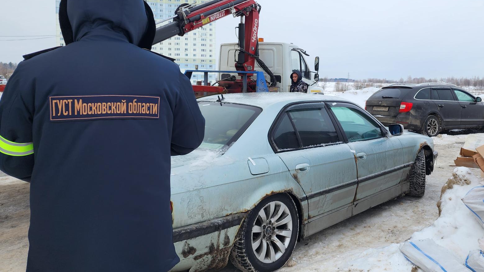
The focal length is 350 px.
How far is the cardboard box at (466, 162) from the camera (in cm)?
432.4
